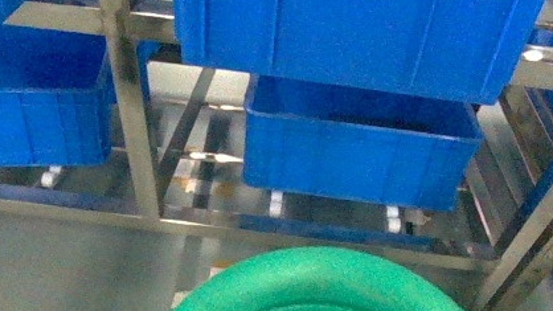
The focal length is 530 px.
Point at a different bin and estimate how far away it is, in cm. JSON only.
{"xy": [335, 142], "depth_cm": 96.2}
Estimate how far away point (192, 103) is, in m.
1.23
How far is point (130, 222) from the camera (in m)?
0.98
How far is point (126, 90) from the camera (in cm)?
75.0
